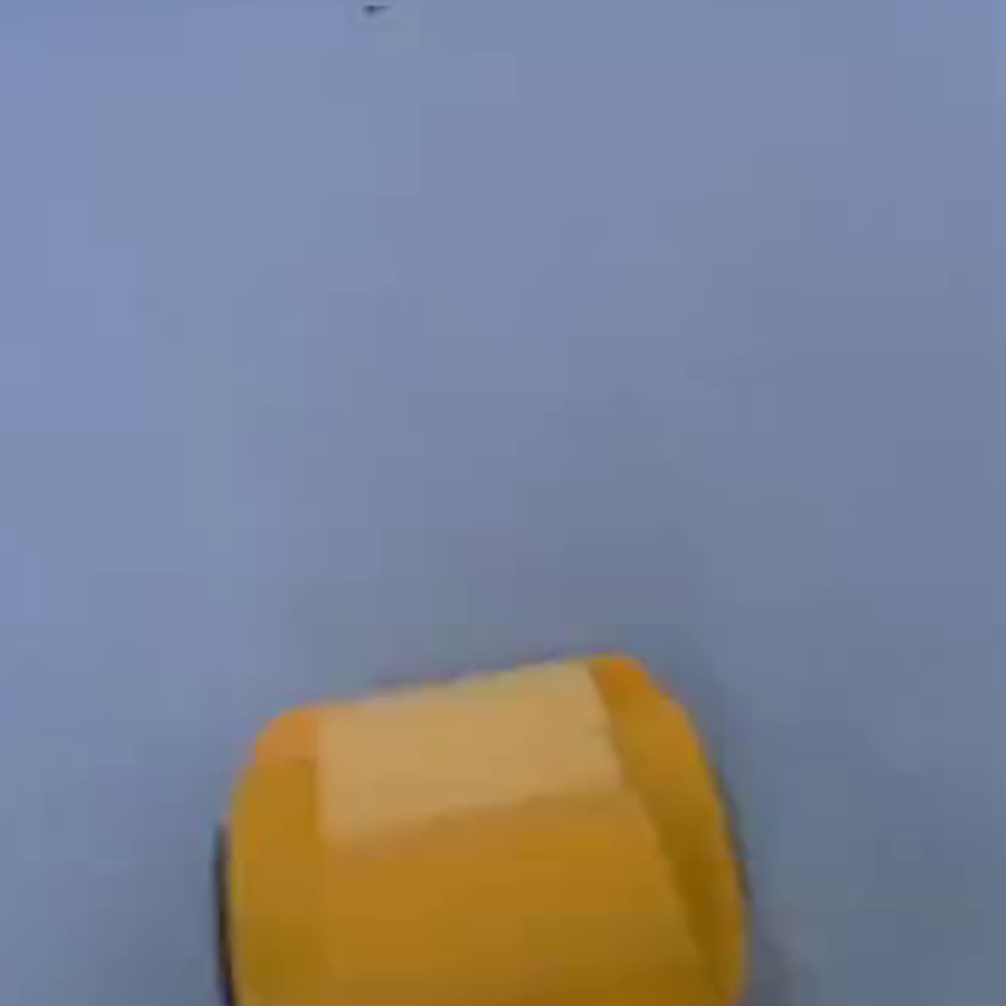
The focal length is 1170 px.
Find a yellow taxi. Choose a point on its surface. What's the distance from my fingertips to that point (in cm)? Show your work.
Where the fingertips would meet: at (528, 779), depth ≈ 9.5 cm
Yellow taxi: at (491, 903), depth ≈ 12.7 cm
Forward = object depth - fingertip depth = 12.7 - 9.5 = 3.2 cm
Right of the fingertips ≈ -0.4 cm
Down from the fingertips ≈ 2.6 cm
Distance = √(forward² + right² + down²) = √(3.2² + (-0.4)² + 2.6²) = 4.1 cm
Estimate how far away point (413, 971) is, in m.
0.12
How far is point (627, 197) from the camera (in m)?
0.20
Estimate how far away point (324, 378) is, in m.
0.19
